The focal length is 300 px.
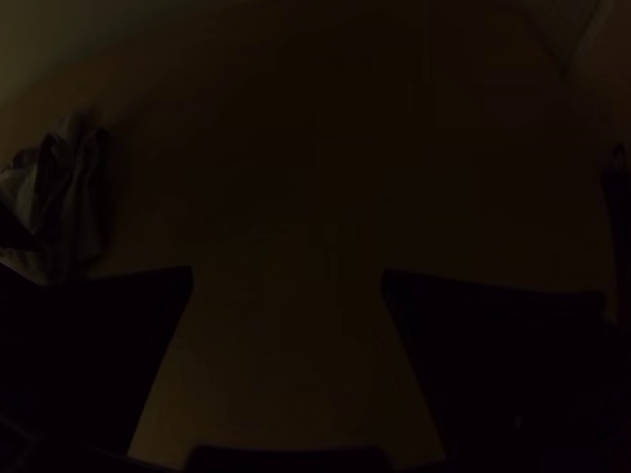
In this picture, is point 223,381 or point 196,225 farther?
point 196,225

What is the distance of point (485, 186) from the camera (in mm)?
226

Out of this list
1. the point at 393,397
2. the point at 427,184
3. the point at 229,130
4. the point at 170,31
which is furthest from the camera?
the point at 170,31

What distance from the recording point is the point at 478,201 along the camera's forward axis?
224 millimetres

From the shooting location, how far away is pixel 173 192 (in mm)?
259

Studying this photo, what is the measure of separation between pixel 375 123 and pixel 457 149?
7.7 centimetres

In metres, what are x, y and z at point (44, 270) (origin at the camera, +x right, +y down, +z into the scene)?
(-0.292, 0.049, 0.229)

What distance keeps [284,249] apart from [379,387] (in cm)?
13.2

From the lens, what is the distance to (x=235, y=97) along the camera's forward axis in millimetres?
276

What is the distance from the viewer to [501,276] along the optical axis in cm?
20.8

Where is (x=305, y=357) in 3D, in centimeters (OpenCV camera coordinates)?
(-0.6, 9.2, 21.5)

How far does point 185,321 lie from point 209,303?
29mm

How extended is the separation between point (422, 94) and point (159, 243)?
28.5cm

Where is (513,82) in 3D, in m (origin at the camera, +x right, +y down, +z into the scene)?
(0.221, -0.156, 0.243)

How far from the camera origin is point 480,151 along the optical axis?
9.16 inches

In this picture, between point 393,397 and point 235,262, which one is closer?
point 393,397

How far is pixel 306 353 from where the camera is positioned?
215 mm

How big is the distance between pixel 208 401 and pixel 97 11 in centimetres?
57.7

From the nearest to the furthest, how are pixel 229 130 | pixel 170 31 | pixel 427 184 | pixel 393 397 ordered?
pixel 393 397
pixel 427 184
pixel 229 130
pixel 170 31

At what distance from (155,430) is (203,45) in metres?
0.440

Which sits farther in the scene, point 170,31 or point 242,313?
point 170,31

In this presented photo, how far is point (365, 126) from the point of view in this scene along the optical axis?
0.823 feet

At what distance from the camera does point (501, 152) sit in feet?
0.753
